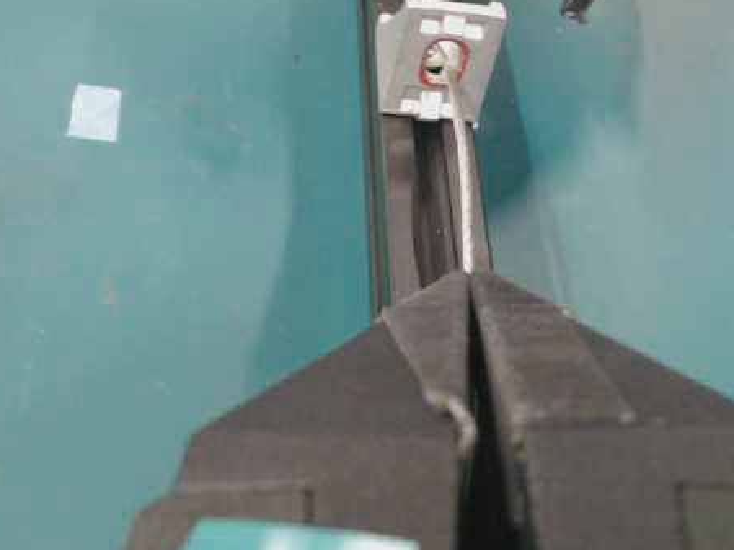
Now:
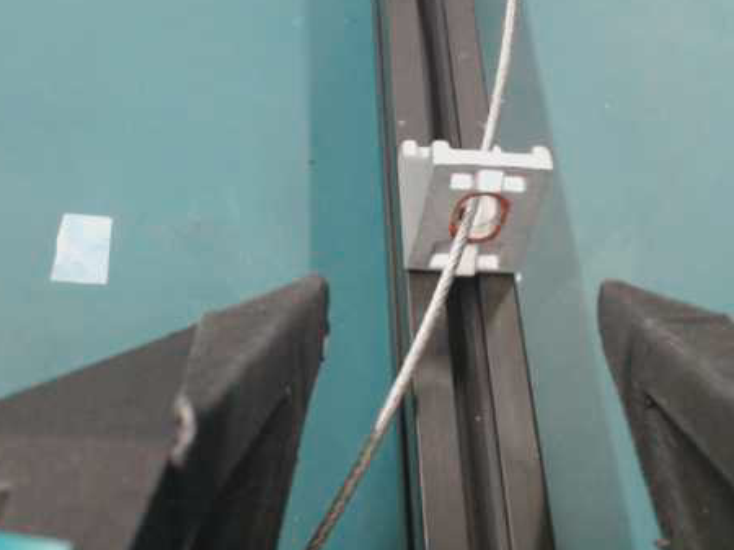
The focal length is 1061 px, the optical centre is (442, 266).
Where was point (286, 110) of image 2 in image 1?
[274, 12]
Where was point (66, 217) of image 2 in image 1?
[79, 87]
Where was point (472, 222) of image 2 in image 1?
[437, 68]
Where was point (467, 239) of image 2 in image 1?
[433, 84]
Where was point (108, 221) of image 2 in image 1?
[117, 92]
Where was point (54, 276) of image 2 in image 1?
[70, 133]
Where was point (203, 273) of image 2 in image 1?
[200, 138]
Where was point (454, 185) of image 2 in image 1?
[424, 30]
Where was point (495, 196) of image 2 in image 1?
[457, 42]
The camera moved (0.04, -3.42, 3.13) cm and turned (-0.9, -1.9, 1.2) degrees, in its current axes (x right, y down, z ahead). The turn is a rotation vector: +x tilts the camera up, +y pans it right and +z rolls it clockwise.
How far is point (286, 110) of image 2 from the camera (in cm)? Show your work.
Match in image 1: (274, 12)
Lens distortion: small
Without the rotation = (274, 12) rotated by (0.9, 1.9, -1.2) degrees = (304, -1)
Parallax in y = -1 - 110 = -111 px
Pixels from centre = -1 - 266 = -267 px
Depth = (focal length * move down - pixels from centre * move ahead) / parallax = (1061 * (-3.42) - (-267) * 3.13) / (-111) = (-3628.62 - (-835.71)) / (-111) = -2792.91 / (-111) = 25.2 cm
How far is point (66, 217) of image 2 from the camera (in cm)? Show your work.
Match in image 1: (79, 87)
Lens distortion: small
Without the rotation = (79, 87) rotated by (0.9, 1.9, -1.2) degrees = (113, 79)
Parallax in y = 79 - 217 = -138 px
Pixels from centre = 79 - 266 = -187 px
Depth = (focal length * move down - pixels from centre * move ahead) / parallax = (1061 * (-3.42) - (-187) * 3.13) / (-138) = (-3628.62 - (-585.31)) / (-138) = -3043.31 / (-138) = 22.1 cm
